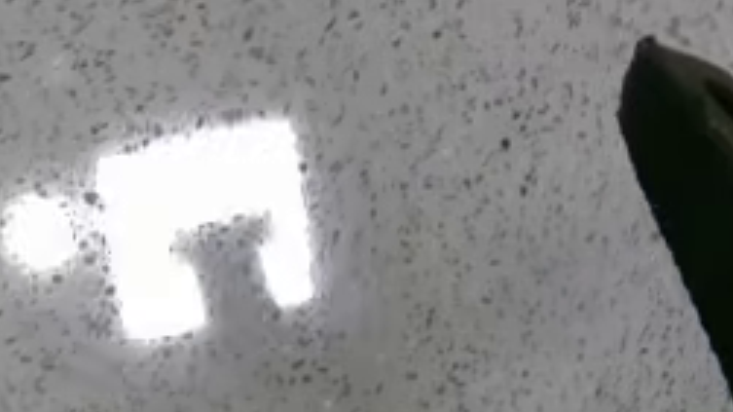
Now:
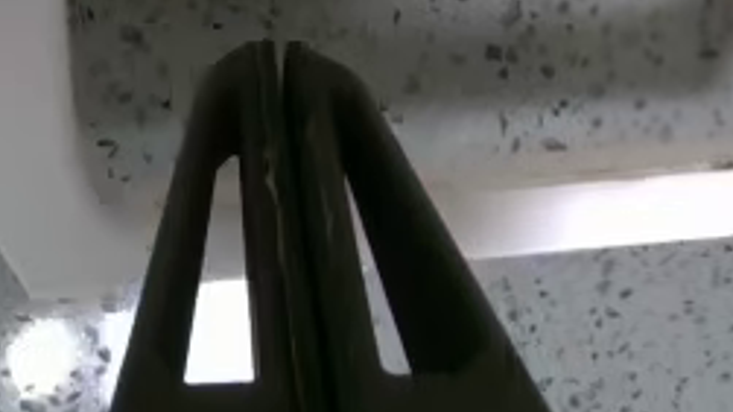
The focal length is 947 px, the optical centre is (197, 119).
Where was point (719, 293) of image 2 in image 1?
out of view
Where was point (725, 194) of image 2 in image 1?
out of view
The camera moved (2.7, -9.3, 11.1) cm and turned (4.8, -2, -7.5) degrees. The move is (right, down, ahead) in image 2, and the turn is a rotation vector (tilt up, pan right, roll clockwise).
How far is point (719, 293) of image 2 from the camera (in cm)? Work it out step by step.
Same point in image 1: out of view, so can't triangulate
Estimated depth: about 18.9 cm
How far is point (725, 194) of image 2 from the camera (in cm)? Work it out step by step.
Same point in image 1: out of view, so can't triangulate
Estimated depth: about 13.8 cm
